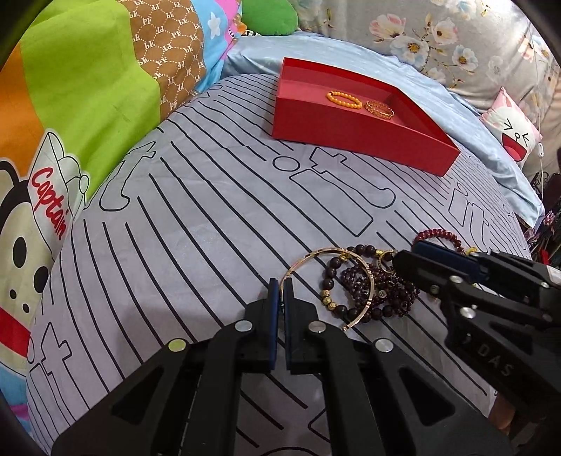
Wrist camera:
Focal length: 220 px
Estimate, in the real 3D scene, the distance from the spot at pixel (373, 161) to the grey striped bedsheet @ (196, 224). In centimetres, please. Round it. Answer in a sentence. The straight-line distance between the spot at pixel (373, 161) and the grey striped bedsheet @ (196, 224) is 19 cm.
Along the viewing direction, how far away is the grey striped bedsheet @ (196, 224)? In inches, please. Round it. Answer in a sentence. The depth of the grey striped bedsheet @ (196, 224) is 6 in.
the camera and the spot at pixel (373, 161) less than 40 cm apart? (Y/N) Y
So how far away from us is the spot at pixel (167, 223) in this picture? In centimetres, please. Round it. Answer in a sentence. The spot at pixel (167, 223) is at a depth of 14 cm.
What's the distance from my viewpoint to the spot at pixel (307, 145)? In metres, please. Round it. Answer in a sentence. Relative to the camera, the spot at pixel (307, 145) sits at a depth of 0.22 m.
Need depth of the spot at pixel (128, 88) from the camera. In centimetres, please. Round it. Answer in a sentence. The estimated depth of the spot at pixel (128, 88) from the camera is 16 cm.
